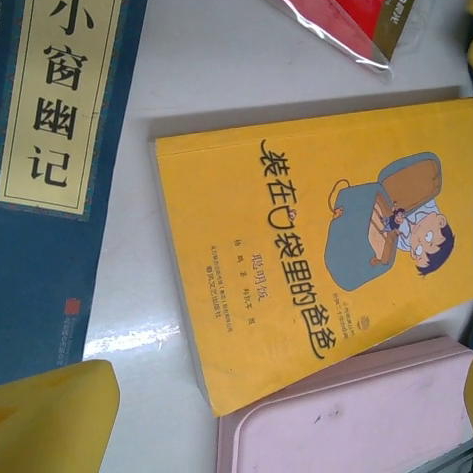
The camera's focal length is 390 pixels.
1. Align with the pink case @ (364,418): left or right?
right
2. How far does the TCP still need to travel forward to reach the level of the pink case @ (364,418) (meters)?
0.106
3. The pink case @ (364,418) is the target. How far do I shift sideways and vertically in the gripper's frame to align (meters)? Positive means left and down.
[-0.049, 0.145]
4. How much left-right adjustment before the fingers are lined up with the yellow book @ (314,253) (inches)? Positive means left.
-0.6
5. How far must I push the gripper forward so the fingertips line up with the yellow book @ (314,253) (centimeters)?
12.5
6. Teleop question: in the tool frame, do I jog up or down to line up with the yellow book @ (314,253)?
down
